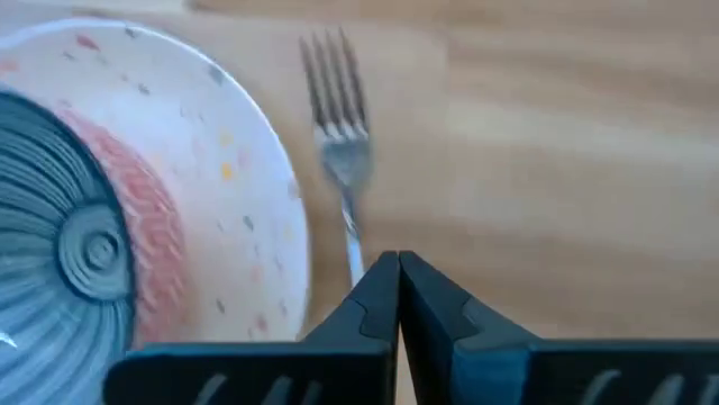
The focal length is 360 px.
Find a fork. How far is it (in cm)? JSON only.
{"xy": [330, 68], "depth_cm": 15.8}
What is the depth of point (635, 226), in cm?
14.3
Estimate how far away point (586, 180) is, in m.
0.146
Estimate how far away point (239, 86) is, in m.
0.159
